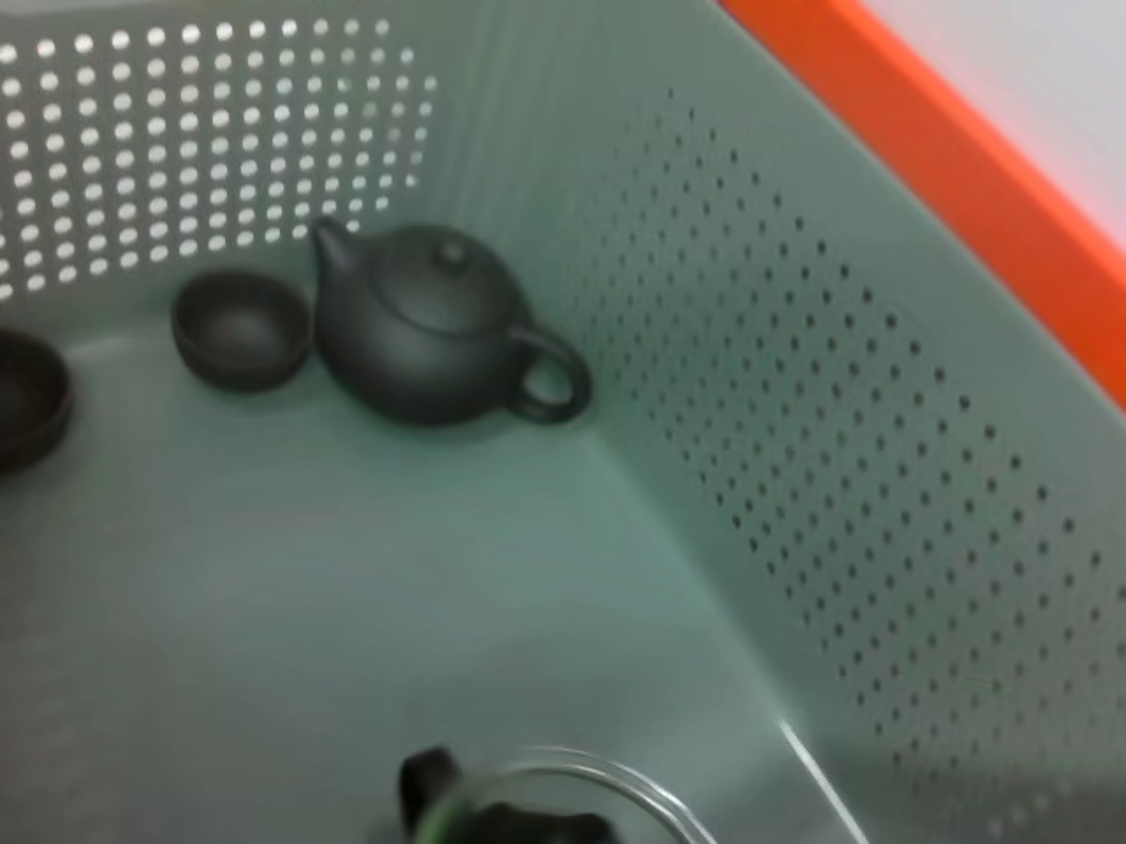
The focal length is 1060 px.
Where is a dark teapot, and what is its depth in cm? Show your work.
Location: (431, 338)
Opposite edges: (451, 229), (451, 422)
Apparent size = 422 − 229 = 193 px
Physical size ≈ 7.3 cm
Depth = focal length × physical size ÷ apparent size = 1060 × 7.3 ÷ 193 = 40.1 cm
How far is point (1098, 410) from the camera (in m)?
0.27
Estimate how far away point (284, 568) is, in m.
0.36
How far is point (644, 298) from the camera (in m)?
0.39
